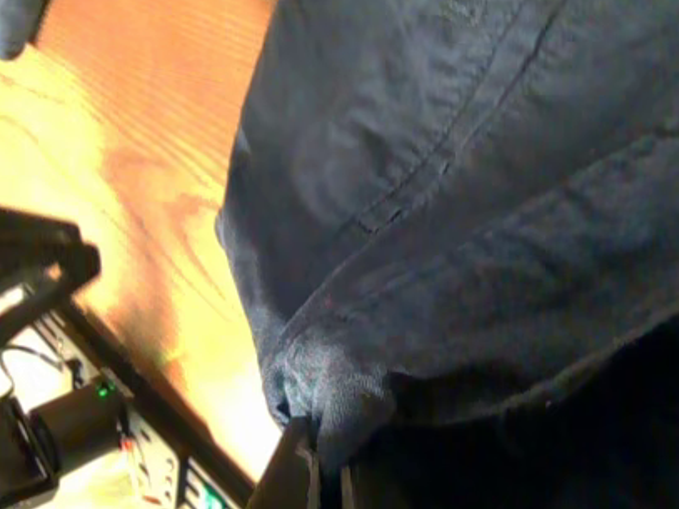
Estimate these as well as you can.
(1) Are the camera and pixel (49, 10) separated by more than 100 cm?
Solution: nope
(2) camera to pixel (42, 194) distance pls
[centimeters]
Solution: 52.6 cm
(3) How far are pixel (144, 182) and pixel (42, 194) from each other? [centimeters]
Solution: 19.7 cm
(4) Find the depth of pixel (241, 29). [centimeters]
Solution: 29.5 cm
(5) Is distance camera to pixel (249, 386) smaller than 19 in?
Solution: yep
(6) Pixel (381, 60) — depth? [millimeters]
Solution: 236 mm
